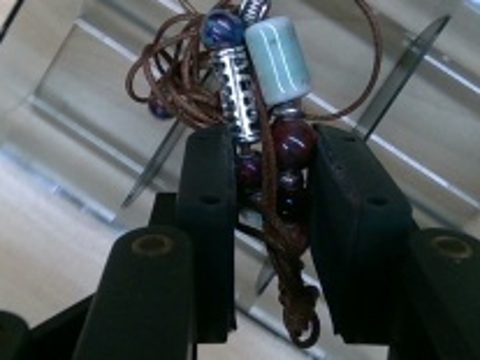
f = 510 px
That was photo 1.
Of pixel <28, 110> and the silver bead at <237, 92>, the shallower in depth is the silver bead at <237, 92>.
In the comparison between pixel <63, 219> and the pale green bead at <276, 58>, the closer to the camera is the pale green bead at <276, 58>.
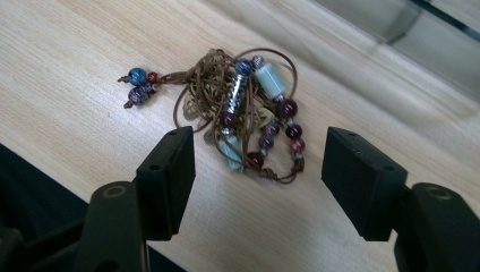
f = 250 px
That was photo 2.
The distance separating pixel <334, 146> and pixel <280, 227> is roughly 6.5 centimeters.
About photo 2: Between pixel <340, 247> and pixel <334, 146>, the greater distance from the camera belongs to pixel <340, 247>.
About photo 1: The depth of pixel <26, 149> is 20.9 centimeters.
